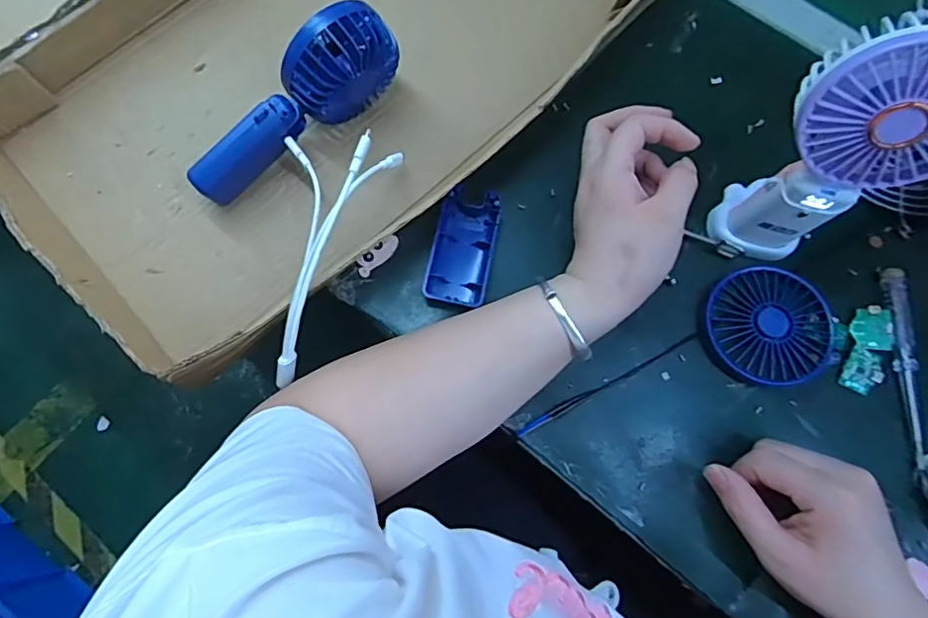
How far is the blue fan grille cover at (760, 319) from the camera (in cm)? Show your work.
Edges: (699, 326), (837, 326)
True span parallel to the image plane ≈ 10.1 cm
Apparent span = 837 − 699 = 138 px
Focal length ≈ 560 px
Depth = focal length × true span / apparent span = 560 × 10.1 / 138 = 41.0 cm
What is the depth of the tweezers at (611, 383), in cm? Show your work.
Edges: (516, 433), (697, 334)
True span parallel to the image plane ≈ 15.1 cm
Apparent span = √((697 − 516)² + (433 − 334)²) = 206 px
Depth = focal length × true span / apparent span = 560 × 15.1 / 206 = 41.0 cm
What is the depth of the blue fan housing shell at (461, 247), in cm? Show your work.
Edges: (461, 187), (437, 303)
True span parallel to the image plane ≈ 9.1 cm
Apparent span = √((461 − 437)² + (303 − 187)²) = 118 px
Depth = focal length × true span / apparent span = 560 × 9.1 / 118 = 43.2 cm
